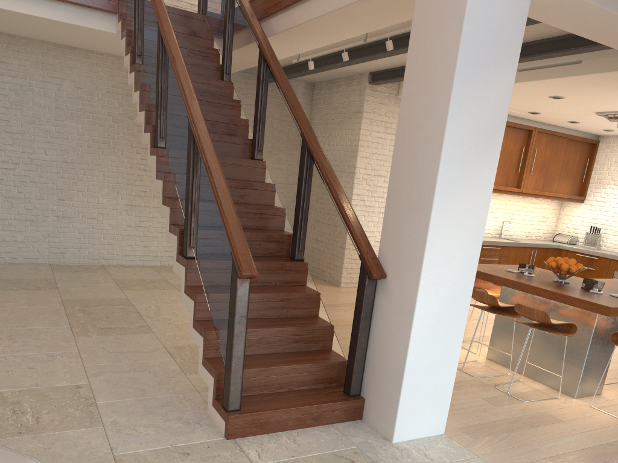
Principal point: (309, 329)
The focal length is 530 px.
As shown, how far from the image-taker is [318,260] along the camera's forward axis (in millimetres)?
4008

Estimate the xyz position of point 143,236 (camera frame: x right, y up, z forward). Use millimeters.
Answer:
(-2503, 1405, 7951)

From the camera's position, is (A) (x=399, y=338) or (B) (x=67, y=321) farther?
(B) (x=67, y=321)

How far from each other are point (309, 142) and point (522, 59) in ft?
8.77

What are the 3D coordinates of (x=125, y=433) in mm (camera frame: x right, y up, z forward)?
(-1098, -622, 3155)

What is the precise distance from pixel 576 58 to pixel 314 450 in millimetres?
4708

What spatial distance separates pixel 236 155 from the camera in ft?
16.3

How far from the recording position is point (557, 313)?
4.65 meters

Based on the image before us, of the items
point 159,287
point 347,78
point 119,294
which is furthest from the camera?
point 347,78

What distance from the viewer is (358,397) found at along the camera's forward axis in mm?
3653

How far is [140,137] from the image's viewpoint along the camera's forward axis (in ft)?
24.7

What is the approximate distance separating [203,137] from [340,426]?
214 cm

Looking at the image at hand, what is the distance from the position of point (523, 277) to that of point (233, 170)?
9.25 feet

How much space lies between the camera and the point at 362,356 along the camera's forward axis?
3.59m

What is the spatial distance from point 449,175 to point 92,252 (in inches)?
242

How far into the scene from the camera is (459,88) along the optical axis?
9.28 ft

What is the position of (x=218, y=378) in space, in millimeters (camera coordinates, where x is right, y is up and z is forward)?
(-572, -314, 3337)

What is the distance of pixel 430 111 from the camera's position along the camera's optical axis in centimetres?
296

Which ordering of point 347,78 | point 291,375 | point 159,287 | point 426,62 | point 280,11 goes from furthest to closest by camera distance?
point 347,78 > point 159,287 > point 280,11 > point 291,375 > point 426,62

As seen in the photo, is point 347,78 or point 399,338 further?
point 347,78

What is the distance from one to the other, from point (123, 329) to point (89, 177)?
11.2 ft

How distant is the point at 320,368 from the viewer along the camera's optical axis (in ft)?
12.1

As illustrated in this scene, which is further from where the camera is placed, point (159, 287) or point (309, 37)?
point (159, 287)
